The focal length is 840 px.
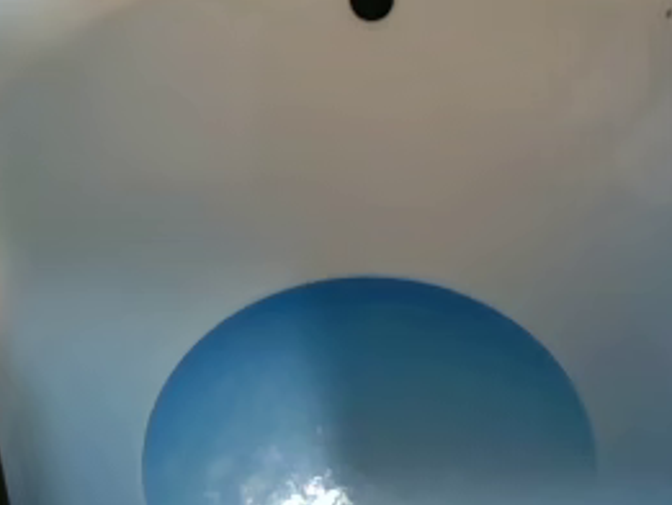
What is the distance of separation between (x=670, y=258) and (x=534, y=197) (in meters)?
0.014

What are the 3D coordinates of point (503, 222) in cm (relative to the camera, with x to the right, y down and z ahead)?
(1.4, -0.2, 7.2)

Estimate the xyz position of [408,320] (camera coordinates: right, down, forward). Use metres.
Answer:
(0.007, 0.006, 0.075)

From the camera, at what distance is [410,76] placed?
6.8 cm

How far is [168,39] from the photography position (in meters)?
0.069

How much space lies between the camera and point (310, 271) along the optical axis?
0.074 m

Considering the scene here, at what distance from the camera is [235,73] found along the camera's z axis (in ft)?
0.227

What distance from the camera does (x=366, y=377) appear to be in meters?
0.076

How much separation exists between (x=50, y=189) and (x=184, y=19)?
0.019m

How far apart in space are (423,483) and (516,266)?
0.023 m

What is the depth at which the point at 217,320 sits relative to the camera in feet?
0.248

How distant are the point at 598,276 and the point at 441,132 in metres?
0.019

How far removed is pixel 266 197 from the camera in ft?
0.236

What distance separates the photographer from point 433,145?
0.070m

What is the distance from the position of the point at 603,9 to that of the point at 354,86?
0.020 meters

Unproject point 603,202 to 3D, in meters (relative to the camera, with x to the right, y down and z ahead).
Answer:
(0.023, -0.004, 0.071)

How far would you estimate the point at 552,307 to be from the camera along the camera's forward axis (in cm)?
7.4
